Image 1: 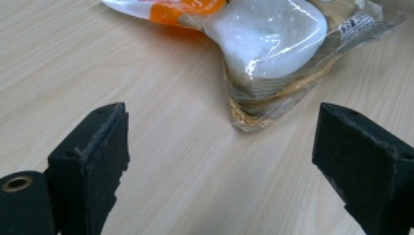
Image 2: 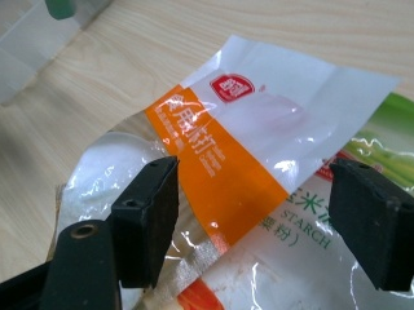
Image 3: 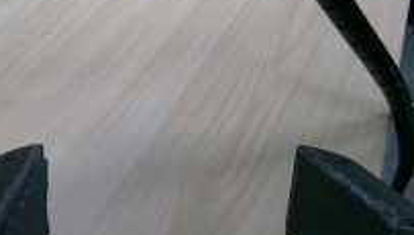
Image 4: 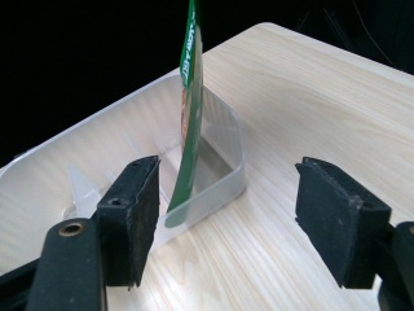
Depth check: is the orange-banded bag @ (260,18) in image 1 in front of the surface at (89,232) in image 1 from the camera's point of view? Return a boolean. false
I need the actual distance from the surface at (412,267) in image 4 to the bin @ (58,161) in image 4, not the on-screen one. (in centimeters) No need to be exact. approx. 34cm
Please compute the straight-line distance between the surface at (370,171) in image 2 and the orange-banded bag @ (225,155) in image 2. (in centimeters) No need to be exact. approx. 7cm
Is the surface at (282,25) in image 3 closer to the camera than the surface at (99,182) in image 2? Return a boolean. false
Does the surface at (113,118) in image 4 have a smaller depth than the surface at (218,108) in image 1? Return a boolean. false
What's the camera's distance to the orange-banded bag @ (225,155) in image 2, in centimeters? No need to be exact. approx. 14cm
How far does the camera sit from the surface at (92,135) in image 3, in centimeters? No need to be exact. approx. 21cm
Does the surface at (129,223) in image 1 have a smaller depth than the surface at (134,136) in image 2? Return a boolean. true
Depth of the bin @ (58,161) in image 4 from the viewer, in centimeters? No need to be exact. approx. 32cm
